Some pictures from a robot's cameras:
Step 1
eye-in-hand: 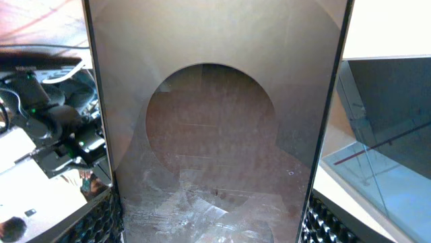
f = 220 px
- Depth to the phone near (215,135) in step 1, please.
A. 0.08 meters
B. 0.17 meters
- A
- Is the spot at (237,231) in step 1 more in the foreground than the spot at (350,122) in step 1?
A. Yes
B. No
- A
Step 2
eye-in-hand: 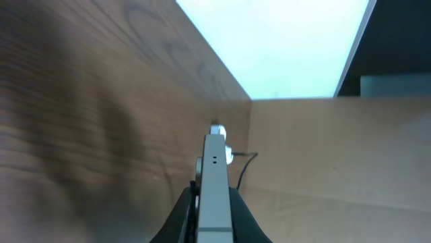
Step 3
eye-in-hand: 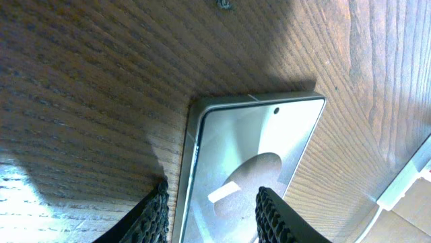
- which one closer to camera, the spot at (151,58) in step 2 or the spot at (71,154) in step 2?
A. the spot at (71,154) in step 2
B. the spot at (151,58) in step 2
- A
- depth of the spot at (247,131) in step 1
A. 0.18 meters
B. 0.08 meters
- B
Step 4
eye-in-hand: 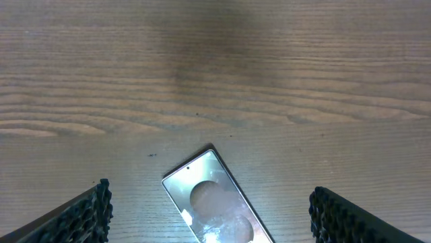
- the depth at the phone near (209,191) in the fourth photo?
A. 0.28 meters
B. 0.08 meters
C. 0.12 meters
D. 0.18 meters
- A
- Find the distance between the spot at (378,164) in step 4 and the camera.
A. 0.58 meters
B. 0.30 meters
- B
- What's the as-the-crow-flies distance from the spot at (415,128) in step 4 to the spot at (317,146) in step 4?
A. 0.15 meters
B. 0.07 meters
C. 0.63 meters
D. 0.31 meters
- A
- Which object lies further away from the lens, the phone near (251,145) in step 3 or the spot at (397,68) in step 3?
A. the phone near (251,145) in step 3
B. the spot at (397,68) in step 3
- B
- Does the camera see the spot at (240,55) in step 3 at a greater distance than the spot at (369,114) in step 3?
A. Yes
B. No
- B
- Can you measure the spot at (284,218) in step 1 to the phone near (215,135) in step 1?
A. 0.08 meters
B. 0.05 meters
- B
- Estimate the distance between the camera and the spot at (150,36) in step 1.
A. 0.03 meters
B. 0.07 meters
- B
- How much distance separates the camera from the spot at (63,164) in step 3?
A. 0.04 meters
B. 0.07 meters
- B
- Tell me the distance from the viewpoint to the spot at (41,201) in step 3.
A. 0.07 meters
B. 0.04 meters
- A
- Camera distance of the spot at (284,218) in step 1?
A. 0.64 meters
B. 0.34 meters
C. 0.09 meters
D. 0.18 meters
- C
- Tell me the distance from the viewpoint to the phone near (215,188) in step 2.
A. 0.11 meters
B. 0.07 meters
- B
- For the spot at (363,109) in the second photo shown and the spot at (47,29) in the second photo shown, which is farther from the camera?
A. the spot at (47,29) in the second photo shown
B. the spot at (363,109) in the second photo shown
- B
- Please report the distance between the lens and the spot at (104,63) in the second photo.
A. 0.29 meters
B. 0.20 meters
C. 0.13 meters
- A
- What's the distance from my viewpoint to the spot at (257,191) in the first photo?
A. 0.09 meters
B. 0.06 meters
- A
